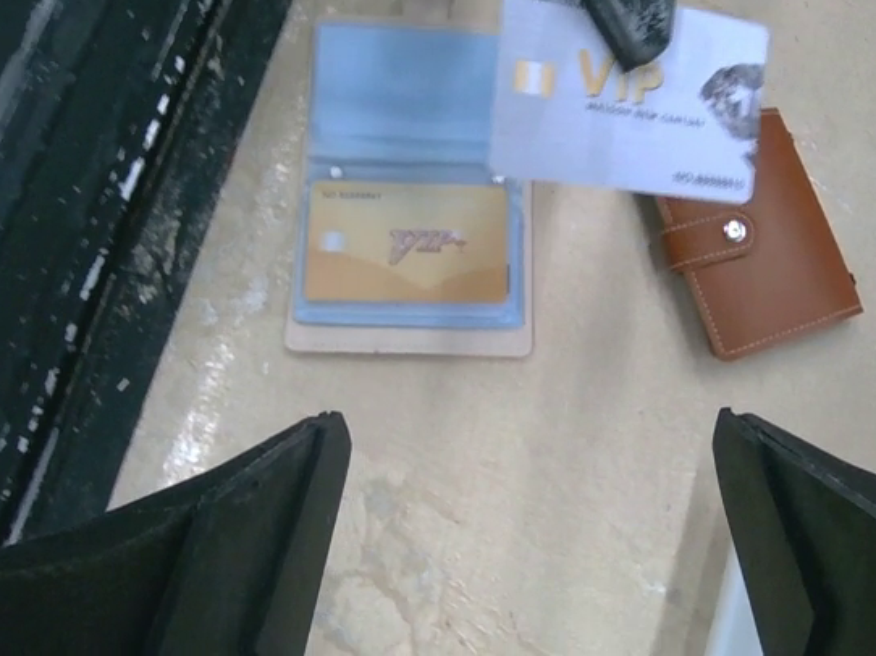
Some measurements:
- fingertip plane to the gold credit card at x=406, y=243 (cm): 13.8
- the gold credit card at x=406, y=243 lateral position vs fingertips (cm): left by 5.6
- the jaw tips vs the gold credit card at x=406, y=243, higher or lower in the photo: lower
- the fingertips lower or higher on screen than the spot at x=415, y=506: higher
